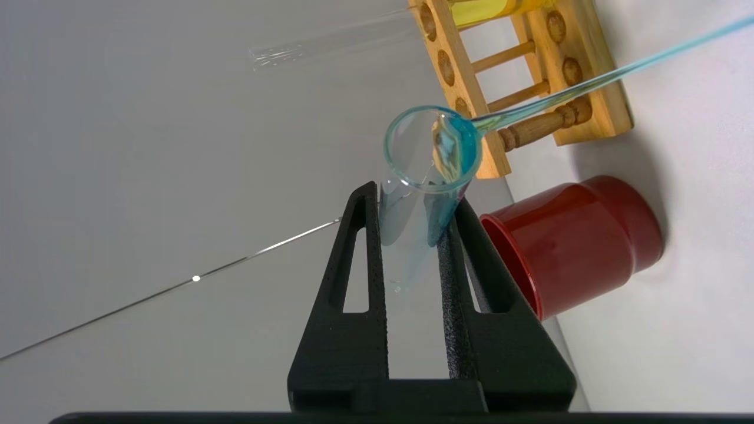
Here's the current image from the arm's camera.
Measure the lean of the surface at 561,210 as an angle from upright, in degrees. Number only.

3

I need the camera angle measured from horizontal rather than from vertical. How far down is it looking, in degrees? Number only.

2

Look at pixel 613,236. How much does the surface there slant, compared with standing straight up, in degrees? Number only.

0

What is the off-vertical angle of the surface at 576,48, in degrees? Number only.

87

